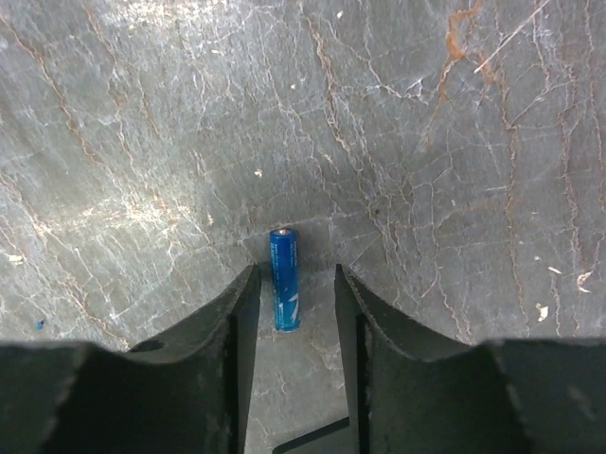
Could you work out the distance between the point at (x=490, y=309) and the blue battery seen at (x=284, y=284)? No need to be exact. Around 103 mm
How far off is the tabletop seen at (x=426, y=142) from whoever took this picture? No need to be exact. Around 147 mm
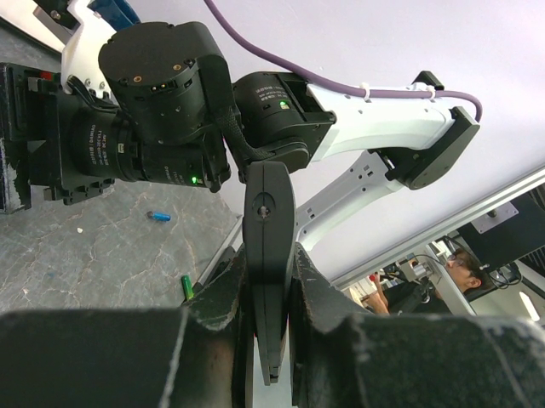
Could you work out the distance between the point at (x=178, y=257) and the remote control seen at (x=268, y=217)? No need to be exact. Around 453 mm
How far off is the point at (x=263, y=158) from whoever took this picture? No need to be exact. Around 247 mm
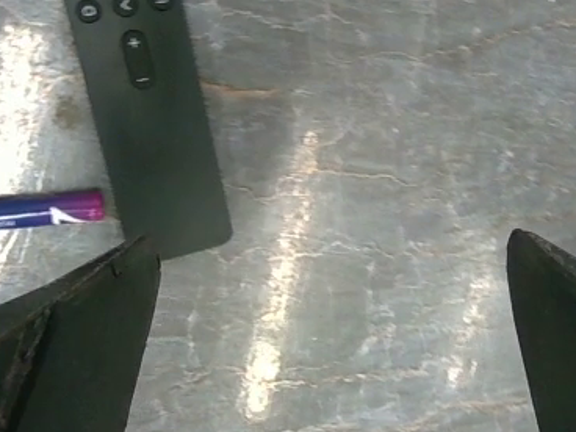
Could you work out the distance between the point at (x=340, y=431) and the purple-blue battery seen at (x=36, y=210)? No need to be exact. Around 160 mm
How far off is the purple-blue battery seen at (x=36, y=210) from whoever took this picture? No need to be exact. Around 220 mm
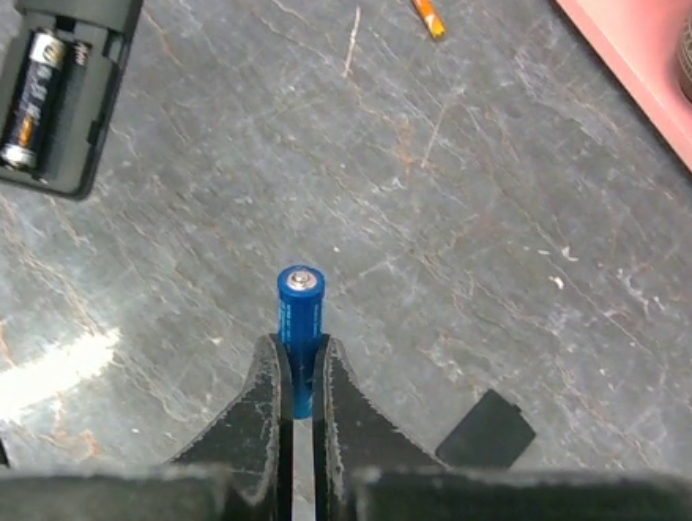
Could you work out the distance between the blue battery seen at (x=301, y=311) and the flat black battery cover seen at (x=487, y=428)? No need to be exact. Around 272 mm
How far off is the orange battery seen at (x=429, y=11) from whoever took this picture? No need to be exact. Around 486 mm
